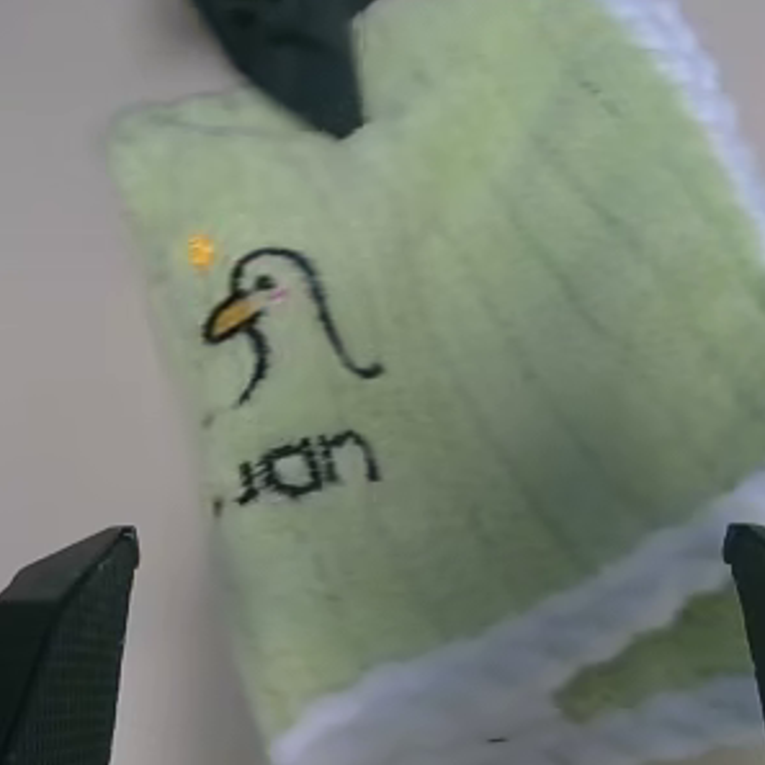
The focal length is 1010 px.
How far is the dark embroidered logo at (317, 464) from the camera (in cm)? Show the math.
True span ≈ 2.8 cm
Edge pixels: (239, 483), (375, 451)
Span in the image = √((375 − 239)² + (483 − 451)²) = 140 px
Distance from the camera = focal length × true span / span in the image = 1010 × 2.8 / 140 = 20.2 cm
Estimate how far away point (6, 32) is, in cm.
30.2
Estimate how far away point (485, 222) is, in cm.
22.6
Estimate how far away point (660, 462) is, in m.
0.189
